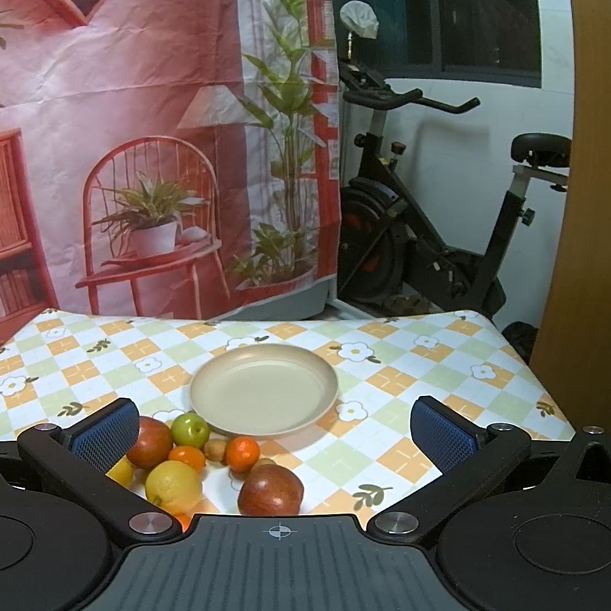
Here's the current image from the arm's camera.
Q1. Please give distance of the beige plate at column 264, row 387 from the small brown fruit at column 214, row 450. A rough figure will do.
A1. 14 cm.

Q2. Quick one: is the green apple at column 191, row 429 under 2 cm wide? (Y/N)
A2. N.

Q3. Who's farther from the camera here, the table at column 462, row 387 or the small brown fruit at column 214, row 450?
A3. The table.

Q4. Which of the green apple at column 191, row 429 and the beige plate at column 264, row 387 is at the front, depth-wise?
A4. The green apple.

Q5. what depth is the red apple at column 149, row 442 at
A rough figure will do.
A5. 42 cm.

